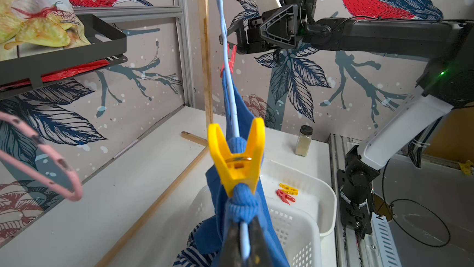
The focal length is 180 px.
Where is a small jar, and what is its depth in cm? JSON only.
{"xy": [305, 131], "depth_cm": 65.5}
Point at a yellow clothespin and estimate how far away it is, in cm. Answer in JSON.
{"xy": [238, 168], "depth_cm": 9.2}
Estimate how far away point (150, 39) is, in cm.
73.9
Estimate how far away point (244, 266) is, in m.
0.064
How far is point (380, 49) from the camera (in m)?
0.357
